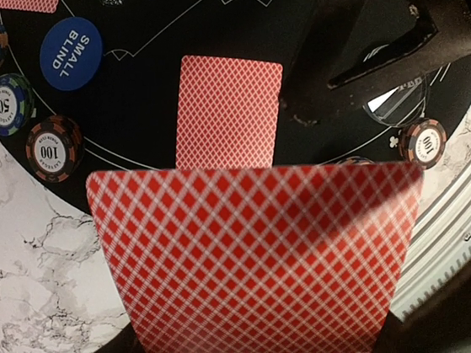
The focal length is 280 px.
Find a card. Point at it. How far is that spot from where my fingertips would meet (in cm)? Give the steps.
Where the fingertips would meet: at (264, 304), depth ≈ 9.3 cm
Card: at (228, 96), depth ≈ 17.4 cm
Ahead = object depth - fingertip depth = 17.4 - 9.3 = 8.1 cm
Right of the fingertips ≈ -2.1 cm
Down from the fingertips ≈ -9.0 cm
Distance = √(ahead² + right² + down²) = √(8.1² + (-2.1)² + (-9.0)²) = 12.3 cm
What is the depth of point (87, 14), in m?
0.14
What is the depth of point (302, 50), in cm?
7.6
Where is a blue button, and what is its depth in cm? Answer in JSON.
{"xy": [72, 49], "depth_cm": 14.5}
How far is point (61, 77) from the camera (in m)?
0.15
